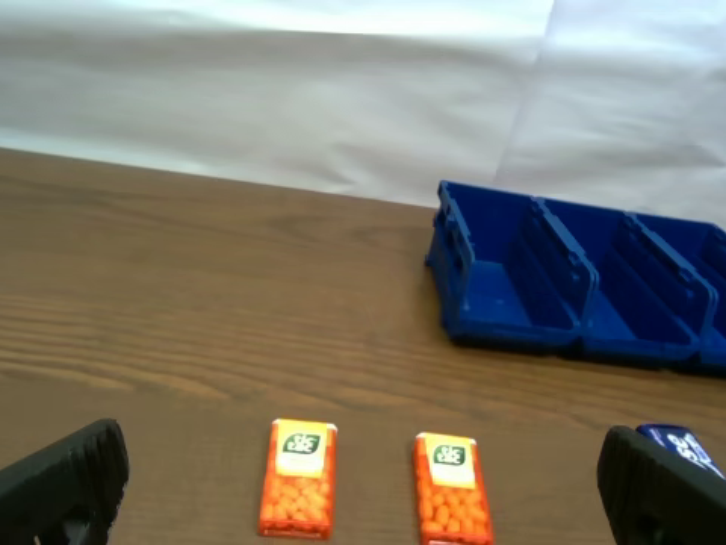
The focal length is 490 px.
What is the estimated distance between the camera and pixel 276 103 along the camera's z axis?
1.820ft

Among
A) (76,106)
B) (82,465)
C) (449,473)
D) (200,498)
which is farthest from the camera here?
(76,106)

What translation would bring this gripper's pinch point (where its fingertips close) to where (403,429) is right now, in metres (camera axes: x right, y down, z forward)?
(0.028, 0.066, 0.222)

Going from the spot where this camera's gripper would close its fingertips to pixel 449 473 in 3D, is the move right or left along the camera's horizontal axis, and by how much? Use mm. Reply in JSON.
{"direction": "right", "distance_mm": 52}

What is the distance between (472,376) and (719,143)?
0.472 metres

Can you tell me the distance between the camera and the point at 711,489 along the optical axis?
6.8 cm

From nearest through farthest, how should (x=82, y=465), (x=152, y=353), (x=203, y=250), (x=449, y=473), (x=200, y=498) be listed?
1. (x=82, y=465)
2. (x=200, y=498)
3. (x=449, y=473)
4. (x=152, y=353)
5. (x=203, y=250)

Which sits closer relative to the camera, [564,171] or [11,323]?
[11,323]

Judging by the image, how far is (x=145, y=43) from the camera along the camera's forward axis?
520 millimetres

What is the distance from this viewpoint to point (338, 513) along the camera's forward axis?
262mm

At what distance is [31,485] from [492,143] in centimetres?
57.8

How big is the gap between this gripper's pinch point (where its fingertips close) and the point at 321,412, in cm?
23.1

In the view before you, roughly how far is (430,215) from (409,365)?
28.2 centimetres

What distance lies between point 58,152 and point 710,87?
2.504ft

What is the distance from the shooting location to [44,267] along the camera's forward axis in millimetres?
395

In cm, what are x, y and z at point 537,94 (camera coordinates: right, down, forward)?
(19.6, -20.0, 55.3)

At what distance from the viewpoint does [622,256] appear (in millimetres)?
493

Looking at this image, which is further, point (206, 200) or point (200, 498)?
point (206, 200)

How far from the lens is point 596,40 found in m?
0.527

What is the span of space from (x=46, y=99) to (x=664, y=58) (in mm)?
694

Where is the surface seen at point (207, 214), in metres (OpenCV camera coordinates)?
(-0.165, -0.062, 0.518)

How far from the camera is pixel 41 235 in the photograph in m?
0.433

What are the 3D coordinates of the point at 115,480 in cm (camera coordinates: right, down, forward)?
(-4.9, 4.1, 9.5)

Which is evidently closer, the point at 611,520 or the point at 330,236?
the point at 611,520

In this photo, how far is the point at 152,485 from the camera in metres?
0.257

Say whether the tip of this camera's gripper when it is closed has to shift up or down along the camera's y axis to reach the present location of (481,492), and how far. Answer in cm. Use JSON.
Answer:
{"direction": "down", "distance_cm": 8.8}

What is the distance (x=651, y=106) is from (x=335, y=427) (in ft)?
1.720
